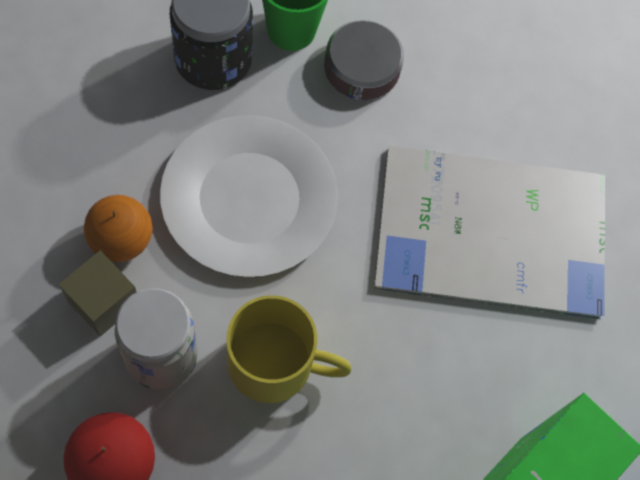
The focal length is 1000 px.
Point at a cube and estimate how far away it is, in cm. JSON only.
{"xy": [97, 292], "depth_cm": 93.4}
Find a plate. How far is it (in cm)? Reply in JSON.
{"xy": [249, 195], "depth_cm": 103.4}
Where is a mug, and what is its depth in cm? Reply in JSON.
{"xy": [276, 350], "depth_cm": 97.4}
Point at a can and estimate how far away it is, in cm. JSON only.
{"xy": [363, 60], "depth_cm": 106.9}
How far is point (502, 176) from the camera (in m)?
1.06
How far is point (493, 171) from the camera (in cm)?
105.9
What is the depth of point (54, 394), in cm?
94.6
